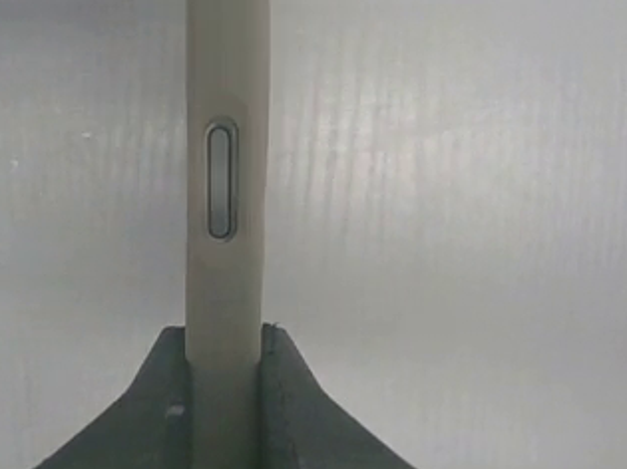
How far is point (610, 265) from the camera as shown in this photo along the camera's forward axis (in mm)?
252

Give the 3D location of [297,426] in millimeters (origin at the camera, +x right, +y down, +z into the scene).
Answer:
(-2, 23, 94)

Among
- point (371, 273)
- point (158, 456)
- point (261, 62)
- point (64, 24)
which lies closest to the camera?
point (158, 456)

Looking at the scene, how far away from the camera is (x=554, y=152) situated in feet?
0.803

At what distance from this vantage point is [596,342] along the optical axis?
255 mm

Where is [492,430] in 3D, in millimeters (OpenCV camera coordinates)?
(57, 64, 256)

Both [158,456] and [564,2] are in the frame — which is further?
[564,2]

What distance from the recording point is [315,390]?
109 mm

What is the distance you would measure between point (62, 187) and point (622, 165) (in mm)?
171

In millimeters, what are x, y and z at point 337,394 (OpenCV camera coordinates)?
(7, 51, 249)

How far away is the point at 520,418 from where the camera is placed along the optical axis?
257 mm

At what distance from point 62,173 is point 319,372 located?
101mm

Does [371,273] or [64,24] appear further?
[371,273]

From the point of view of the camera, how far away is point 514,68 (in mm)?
240

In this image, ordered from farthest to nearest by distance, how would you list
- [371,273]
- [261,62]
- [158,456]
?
[371,273] > [261,62] > [158,456]

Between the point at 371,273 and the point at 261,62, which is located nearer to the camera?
the point at 261,62

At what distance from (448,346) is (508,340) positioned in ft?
0.063

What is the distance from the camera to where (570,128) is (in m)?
0.244

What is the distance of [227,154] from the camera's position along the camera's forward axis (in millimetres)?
117

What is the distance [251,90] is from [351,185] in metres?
0.124

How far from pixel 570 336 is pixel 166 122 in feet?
0.471

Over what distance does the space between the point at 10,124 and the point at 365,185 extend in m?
0.108

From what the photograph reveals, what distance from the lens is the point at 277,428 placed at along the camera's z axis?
0.094 metres
